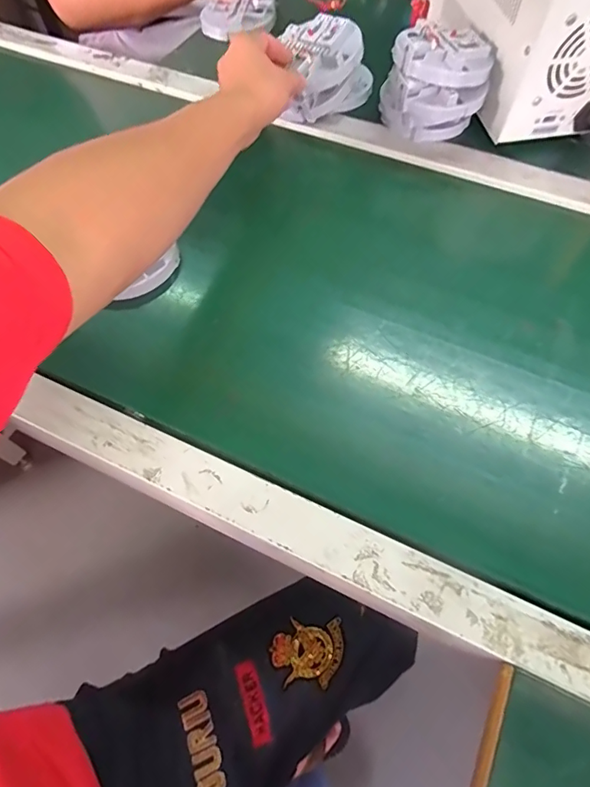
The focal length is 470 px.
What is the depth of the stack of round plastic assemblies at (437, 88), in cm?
51.5
